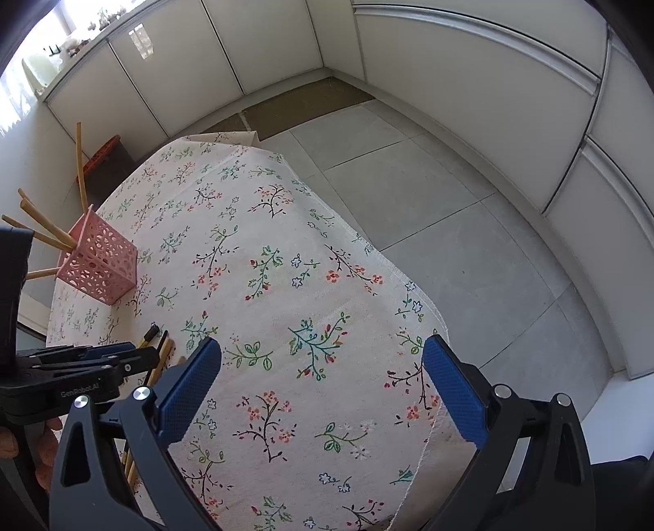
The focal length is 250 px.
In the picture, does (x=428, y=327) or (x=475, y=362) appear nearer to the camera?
(x=428, y=327)

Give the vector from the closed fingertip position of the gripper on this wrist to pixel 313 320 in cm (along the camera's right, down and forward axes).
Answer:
(-0.8, 0.1, 5.8)

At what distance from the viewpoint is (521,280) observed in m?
0.400

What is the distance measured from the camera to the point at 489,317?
1.276ft

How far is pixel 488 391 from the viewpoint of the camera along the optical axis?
0.218 feet

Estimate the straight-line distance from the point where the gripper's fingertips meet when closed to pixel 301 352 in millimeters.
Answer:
58

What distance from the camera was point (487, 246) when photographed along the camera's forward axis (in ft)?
1.478

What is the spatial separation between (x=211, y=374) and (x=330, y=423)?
0.099 m

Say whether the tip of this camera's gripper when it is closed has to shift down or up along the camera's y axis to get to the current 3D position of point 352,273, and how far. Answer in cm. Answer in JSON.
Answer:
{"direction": "up", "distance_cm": 3.4}

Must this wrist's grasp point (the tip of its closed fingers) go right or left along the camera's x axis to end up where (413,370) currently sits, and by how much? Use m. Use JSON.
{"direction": "right", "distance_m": 0.062}

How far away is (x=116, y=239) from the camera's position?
0.798 feet

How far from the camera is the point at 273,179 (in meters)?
0.281

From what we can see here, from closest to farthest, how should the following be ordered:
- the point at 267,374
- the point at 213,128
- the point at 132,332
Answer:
the point at 267,374 < the point at 132,332 < the point at 213,128

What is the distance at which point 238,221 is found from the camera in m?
0.256

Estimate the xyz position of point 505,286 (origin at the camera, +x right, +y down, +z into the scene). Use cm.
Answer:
(36.1, 3.2, 40.6)

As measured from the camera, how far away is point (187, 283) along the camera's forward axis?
0.233 metres

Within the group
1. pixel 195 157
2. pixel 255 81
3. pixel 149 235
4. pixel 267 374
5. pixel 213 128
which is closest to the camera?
pixel 267 374

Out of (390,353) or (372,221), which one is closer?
(390,353)

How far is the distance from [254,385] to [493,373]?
403 millimetres

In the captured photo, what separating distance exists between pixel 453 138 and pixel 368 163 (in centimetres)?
25.4

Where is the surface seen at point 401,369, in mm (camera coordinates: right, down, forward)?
(54, 68, 158)

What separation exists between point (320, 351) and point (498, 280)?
42.8cm

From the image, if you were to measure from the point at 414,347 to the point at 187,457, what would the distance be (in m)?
0.215

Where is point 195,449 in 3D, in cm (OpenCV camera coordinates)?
(-10.9, 15.3, 15.3)

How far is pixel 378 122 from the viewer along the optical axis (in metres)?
0.716

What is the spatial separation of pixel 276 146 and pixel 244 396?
2.557 ft
